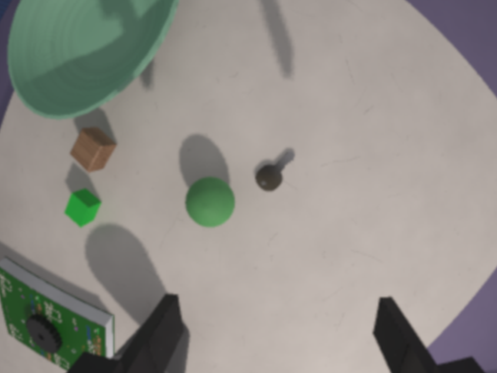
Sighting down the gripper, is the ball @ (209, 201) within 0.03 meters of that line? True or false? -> False
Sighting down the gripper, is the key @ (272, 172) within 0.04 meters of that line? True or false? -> False
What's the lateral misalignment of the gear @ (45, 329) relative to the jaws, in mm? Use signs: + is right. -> -276
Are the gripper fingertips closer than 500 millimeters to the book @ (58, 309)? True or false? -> True
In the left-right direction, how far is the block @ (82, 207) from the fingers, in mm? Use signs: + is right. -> -177
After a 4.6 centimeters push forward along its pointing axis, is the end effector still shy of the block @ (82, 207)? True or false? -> True
